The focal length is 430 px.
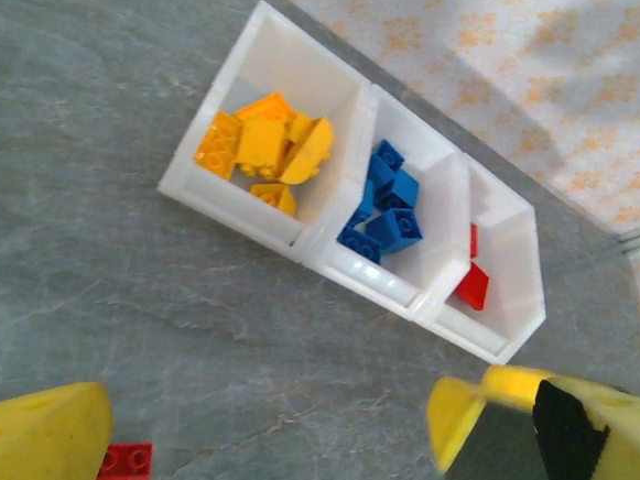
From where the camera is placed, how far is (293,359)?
33.5cm

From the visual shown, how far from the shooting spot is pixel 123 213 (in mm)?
303

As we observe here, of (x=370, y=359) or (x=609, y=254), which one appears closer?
(x=370, y=359)

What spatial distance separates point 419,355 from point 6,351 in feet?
1.068

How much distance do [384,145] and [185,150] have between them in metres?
0.220

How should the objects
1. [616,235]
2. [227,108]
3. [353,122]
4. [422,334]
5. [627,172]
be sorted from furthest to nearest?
[616,235] > [627,172] > [422,334] > [227,108] > [353,122]

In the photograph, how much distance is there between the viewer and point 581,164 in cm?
72.5

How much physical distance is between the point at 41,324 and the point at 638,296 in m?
0.911

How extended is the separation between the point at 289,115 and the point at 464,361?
12.04 inches

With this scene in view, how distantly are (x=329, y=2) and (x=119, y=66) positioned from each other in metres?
0.310

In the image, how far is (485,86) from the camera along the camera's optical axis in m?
0.624

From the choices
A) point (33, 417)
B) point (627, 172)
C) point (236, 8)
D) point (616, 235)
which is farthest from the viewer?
point (616, 235)

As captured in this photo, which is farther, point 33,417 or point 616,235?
point 616,235

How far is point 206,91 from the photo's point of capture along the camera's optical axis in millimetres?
390

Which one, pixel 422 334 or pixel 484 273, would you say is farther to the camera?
pixel 484 273

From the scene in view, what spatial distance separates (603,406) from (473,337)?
1.154 ft

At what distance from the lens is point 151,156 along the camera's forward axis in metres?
0.333

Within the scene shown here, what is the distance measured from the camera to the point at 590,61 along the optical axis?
57.3 centimetres

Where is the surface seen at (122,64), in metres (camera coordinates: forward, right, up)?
(0.351, -0.162, 0.144)

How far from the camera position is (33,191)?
275 millimetres

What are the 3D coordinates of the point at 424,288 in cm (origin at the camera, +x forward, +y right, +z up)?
(37.9, 9.1, -4.3)

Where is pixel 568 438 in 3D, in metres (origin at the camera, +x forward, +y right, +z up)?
(0.082, 0.047, -0.038)

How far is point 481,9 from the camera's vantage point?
53.4 cm
